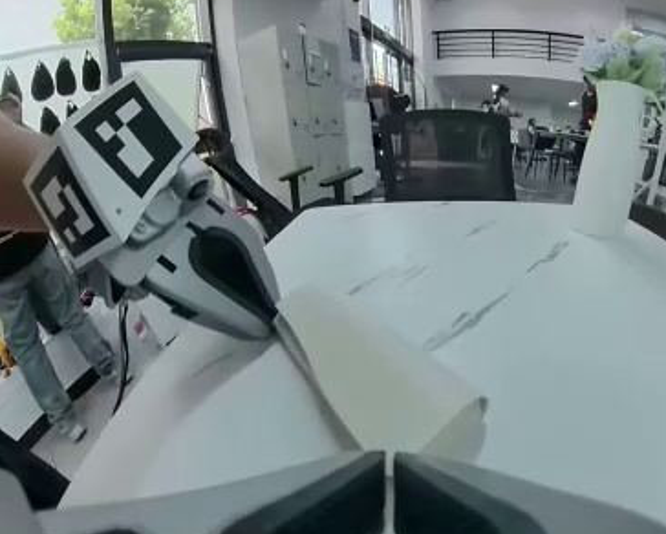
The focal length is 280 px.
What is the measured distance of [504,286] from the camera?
24.0 cm

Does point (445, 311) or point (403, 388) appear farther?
point (445, 311)

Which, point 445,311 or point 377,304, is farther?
point 377,304

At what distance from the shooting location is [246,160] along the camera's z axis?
2.590m

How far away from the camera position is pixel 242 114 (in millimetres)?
2390

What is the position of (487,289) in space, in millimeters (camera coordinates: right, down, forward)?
(149, 19, 241)

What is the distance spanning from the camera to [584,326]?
0.166 metres

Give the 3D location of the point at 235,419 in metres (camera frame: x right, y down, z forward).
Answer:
(-0.068, 0.097, 0.165)

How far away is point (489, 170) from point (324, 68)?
7.636ft

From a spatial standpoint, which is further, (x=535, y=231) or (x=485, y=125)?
(x=485, y=125)

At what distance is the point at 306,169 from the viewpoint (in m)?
1.993

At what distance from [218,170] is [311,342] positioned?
59.94 inches

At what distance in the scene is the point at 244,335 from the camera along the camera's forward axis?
0.216m

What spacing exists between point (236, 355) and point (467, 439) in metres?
0.187

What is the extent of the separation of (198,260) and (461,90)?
557.9 cm

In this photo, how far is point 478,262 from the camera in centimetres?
29.3

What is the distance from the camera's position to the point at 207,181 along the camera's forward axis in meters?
0.190
